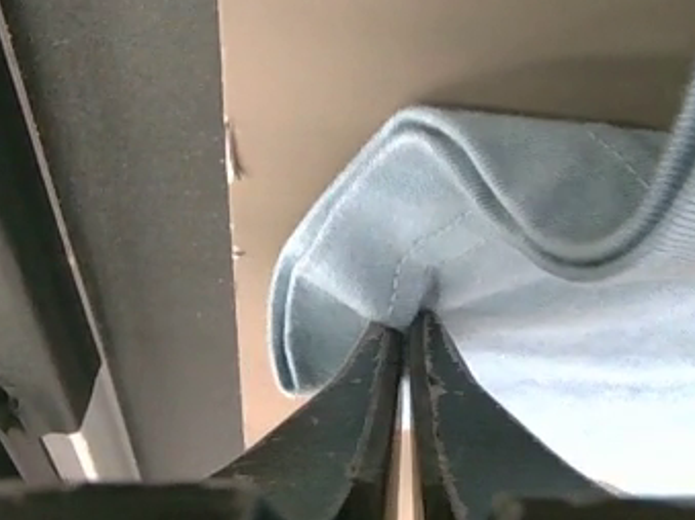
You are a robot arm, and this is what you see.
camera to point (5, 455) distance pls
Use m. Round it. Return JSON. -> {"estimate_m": 0.20}
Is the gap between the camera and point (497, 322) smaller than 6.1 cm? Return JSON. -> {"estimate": false}
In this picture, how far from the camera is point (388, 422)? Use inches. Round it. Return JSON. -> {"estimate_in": 4}
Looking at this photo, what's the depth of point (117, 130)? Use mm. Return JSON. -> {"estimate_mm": 131}
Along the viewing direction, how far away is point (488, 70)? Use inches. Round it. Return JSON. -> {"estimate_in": 4}
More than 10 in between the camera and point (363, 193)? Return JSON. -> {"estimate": false}
